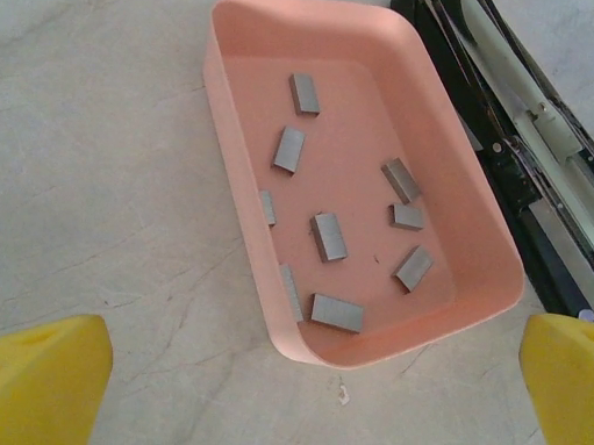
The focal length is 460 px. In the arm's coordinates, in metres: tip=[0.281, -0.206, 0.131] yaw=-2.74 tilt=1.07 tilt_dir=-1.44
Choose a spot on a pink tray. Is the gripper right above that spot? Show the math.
Pink tray: at (386, 108)
Spot straight below the gripper: (190, 392)
Gap right in the picture: about 0.103 m
Gap up in the picture: about 0.170 m
Picture right, in the arm's axes = (cos(yaw), sin(yaw)) = (cos(-2.74), sin(-2.74)) = (-0.920, -0.391)
Picture up, in the arm's axes = (-sin(yaw), cos(yaw)) = (0.391, -0.920)
Move = gap right * picture right + gap up * picture up = 0.103 * (-0.920, -0.391) + 0.170 * (0.391, -0.920) = (-0.028, -0.197) m
Goal = tip + move = (0.281, -0.206) + (-0.028, -0.197) = (0.253, -0.403) m
Distance to move = sqrt((-0.028)^2 + (-0.197)^2) = 0.199 m
Lined up (within 0.02 m)? 0.199 >= 0.02, so no
